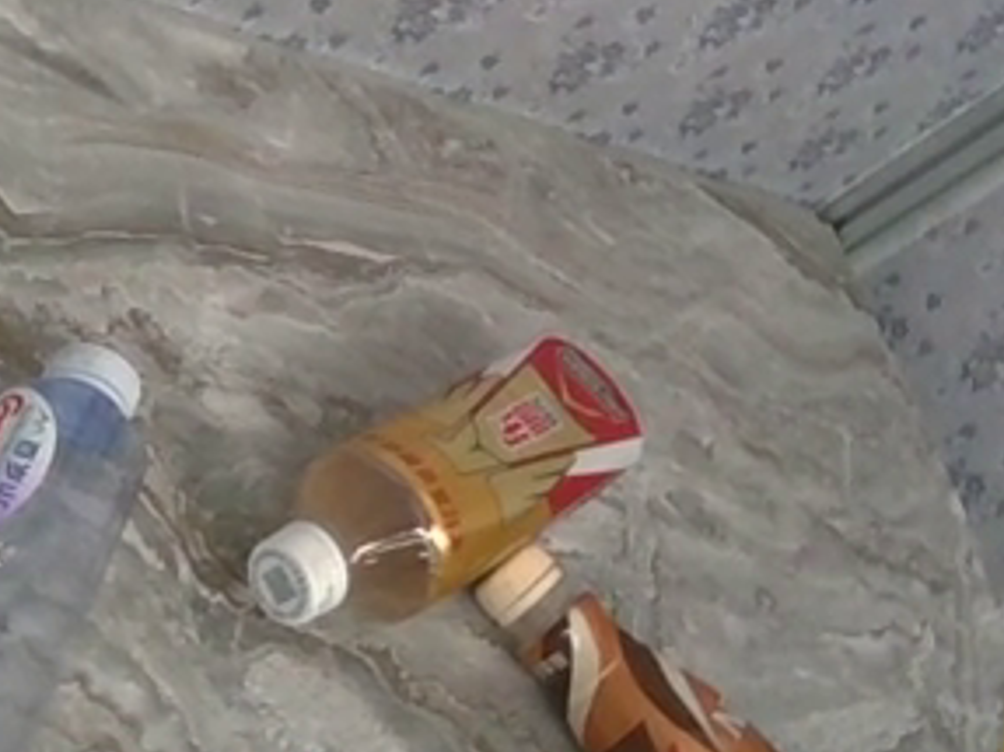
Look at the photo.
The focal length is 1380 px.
Question: Does the white bottle cap @ [302, 578] need a bigger clear spot on the shelf than the brown bottle @ [411, 508] before the robot sets it down?
Answer: no

Question: Suppose the white bottle cap @ [302, 578] exactly fills one box and the brown bottle @ [411, 508] exactly fills another. Which box holds the white bottle cap @ [302, 578], the bigger box or the smaller box?
Answer: the smaller box

Question: To bring the white bottle cap @ [302, 578] to the middle of the view, should the viewport pan right or left?
Answer: left

